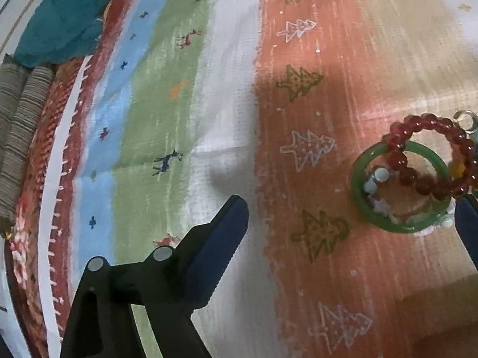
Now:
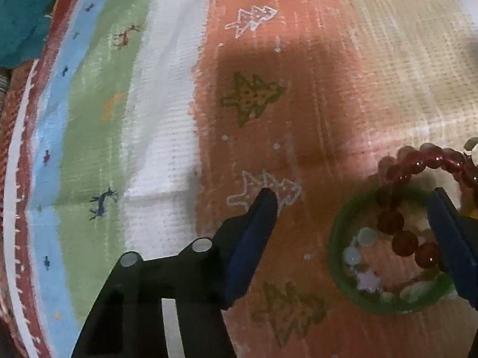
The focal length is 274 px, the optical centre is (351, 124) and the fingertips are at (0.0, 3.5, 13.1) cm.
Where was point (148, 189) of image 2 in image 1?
[214, 146]
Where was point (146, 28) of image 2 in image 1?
[207, 33]
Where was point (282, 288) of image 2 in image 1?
[316, 214]
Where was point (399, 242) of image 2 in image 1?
[403, 174]
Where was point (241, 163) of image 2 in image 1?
[291, 125]
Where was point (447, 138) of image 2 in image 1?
[440, 110]
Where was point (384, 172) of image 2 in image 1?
[394, 131]
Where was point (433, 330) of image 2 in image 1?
[432, 256]
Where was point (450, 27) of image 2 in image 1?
[445, 33]
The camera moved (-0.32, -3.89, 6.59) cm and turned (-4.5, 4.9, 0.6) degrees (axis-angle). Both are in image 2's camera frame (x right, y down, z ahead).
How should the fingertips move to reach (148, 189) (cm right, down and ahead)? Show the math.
Match in image 1: (214, 146)
Lens distortion: too large to triangulate
Estimated depth: about 14.0 cm
Right of the camera: about -13.4 cm
Down from the camera: about 4.3 cm
From the fingertips = (right, down, depth) - fingertips = (-13.4, 4.3, 14.0) - (0.0, 3.5, 13.1) = (-13.4, 0.8, 0.9) cm
Would the fingertips close on that exact spot? no
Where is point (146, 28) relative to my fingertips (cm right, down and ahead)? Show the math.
Match in image 1: (207, 33)
Lens distortion: too large to triangulate
Estimated depth: about 19.3 cm
Right of the camera: about -19.4 cm
Down from the camera: about -9.1 cm
From the fingertips = (right, down, depth) - fingertips = (-19.4, -9.1, 19.3) - (0.0, 3.5, 13.1) = (-19.4, -12.6, 6.2) cm
Would the fingertips close on that exact spot? no
